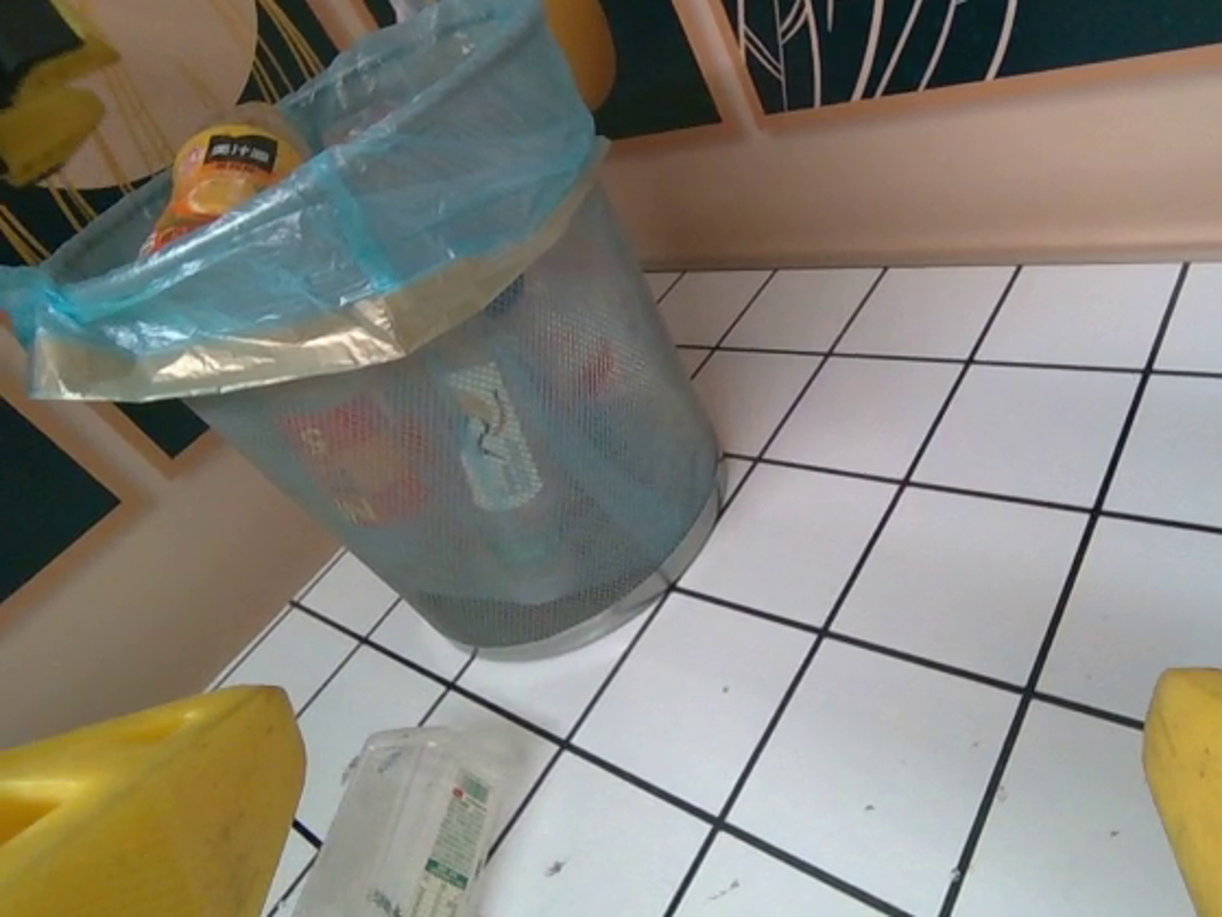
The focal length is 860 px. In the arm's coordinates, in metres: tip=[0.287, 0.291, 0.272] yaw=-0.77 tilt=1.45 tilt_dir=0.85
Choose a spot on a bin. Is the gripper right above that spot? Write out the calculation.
Bin: at (420, 330)
Going straight down, the gripper lands: below the picture
Gap right in the picture ≈ -0.130 m
Gap up in the picture ≈ 0.232 m
Picture right, in the arm's axes = (cos(yaw), sin(yaw)) = (cos(-0.77), sin(-0.77)) = (0.718, -0.696)
Picture up, in the arm's axes = (-sin(yaw), cos(yaw)) = (0.696, 0.718)
Move = gap right * picture right + gap up * picture up = -0.130 * (0.718, -0.696) + 0.232 * (0.696, 0.718) = (0.068, 0.257) m
New position = tip + move = (0.287, 0.291) + (0.068, 0.257) = (0.355, 0.548) m
Length of the move = sqrt(0.068^2 + 0.257^2) = 0.266 m
Lined up (within 0.02 m)? 0.266 >= 0.02, so no
